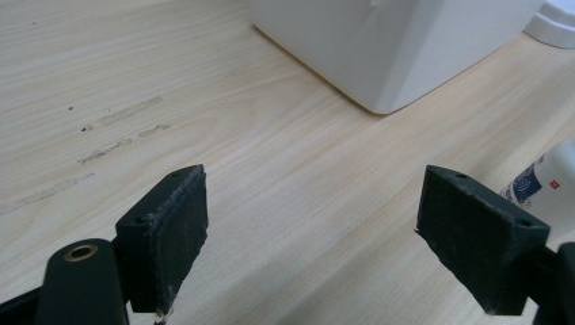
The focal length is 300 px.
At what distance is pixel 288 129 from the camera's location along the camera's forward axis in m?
0.19

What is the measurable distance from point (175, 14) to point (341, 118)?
0.19 meters

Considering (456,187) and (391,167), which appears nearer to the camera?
(456,187)

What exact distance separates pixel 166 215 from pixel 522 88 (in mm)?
284

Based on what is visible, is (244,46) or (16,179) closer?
(16,179)

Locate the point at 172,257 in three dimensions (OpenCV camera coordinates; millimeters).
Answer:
(-28, 23, 72)

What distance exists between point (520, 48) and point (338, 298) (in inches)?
11.73

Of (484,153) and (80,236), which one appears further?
(484,153)

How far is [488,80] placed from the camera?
239 millimetres

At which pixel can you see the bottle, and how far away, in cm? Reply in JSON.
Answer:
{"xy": [549, 183], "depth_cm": 12.1}

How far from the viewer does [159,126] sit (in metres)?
0.18

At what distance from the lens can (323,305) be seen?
128mm

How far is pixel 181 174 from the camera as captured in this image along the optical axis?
9.0 centimetres

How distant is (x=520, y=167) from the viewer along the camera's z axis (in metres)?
0.18

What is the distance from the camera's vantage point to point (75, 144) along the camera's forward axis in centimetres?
17.1

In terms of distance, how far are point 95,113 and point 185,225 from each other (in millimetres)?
151

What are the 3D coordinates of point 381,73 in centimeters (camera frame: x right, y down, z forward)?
(5.4, -5.1, 16.7)

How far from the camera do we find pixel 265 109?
0.654 feet
